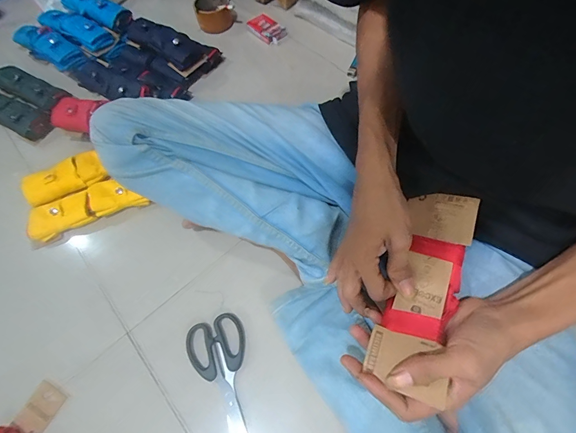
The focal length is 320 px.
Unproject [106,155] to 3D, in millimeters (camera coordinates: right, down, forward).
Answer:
(-228, -76, 400)

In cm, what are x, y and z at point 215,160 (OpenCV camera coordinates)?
(-9.1, -7.0, 39.9)

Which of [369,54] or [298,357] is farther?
[298,357]

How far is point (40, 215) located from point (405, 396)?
575 mm

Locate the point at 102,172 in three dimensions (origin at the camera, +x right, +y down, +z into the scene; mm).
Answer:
(-323, -77, 557)

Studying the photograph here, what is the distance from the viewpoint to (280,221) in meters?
0.395

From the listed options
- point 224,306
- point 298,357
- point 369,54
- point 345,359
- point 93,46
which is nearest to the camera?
point 345,359

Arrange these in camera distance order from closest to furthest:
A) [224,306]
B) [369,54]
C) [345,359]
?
1. [345,359]
2. [369,54]
3. [224,306]

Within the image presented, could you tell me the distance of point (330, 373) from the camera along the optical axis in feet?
1.209

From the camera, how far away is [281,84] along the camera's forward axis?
69.3 centimetres

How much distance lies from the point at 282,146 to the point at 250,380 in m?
0.302

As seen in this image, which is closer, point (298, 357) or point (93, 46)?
point (298, 357)

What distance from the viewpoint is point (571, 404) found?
0.948ft

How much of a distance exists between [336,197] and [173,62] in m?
0.482

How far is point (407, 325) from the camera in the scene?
0.309 metres

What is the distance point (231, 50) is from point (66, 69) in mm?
349

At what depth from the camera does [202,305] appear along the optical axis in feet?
1.503

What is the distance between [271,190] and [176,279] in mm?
216

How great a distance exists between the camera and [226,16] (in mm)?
757

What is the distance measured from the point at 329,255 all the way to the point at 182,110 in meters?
0.268

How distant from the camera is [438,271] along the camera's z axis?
324 mm

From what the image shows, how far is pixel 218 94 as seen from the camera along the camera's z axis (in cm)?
64.7

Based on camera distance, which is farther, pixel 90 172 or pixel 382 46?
pixel 90 172
